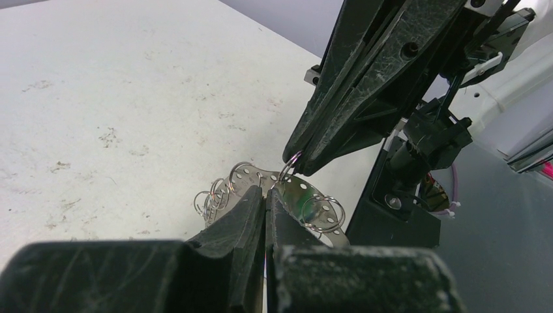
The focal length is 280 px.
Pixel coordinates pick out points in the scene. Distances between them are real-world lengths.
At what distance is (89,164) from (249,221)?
352mm

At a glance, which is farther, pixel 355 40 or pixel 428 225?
pixel 428 225

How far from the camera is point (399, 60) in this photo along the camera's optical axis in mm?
139

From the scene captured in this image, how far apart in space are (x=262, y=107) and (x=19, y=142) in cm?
35.7

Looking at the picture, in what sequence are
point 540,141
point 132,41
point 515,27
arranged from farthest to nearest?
point 540,141 > point 132,41 > point 515,27

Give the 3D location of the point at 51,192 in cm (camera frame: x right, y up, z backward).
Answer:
(-26.1, -3.7, -32.5)

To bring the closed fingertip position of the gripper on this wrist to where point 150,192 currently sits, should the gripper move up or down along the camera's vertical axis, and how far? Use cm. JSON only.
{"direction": "down", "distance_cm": 2.5}

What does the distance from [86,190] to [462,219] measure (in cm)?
58.5

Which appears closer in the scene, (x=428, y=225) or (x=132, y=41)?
(x=428, y=225)

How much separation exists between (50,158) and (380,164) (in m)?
0.506

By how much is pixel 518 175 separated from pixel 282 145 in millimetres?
578

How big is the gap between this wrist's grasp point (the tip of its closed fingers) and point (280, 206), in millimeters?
40

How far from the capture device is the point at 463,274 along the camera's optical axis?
42.0 cm

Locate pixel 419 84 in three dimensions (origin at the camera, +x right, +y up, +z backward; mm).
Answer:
(89, 47, -172)

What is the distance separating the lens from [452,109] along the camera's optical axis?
15.74 inches

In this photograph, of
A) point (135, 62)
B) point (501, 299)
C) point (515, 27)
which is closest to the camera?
point (515, 27)

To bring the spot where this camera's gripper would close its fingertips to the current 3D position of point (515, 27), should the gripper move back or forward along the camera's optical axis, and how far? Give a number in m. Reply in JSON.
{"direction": "forward", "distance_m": 0.086}

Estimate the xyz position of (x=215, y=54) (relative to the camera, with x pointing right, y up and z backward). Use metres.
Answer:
(-0.126, 0.224, -0.596)

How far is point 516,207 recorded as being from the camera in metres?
0.564

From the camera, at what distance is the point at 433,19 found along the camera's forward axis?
0.135 metres

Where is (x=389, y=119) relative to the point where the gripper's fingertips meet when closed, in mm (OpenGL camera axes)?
(78, 43, -30)

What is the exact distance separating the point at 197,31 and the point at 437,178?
1.960 ft

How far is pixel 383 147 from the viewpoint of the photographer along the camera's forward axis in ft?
1.845

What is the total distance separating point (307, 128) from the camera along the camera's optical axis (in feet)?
0.477

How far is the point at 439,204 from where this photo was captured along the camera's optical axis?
50.6 centimetres

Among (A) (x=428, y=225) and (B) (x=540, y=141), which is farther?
(B) (x=540, y=141)

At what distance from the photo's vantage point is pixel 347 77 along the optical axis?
0.147 metres
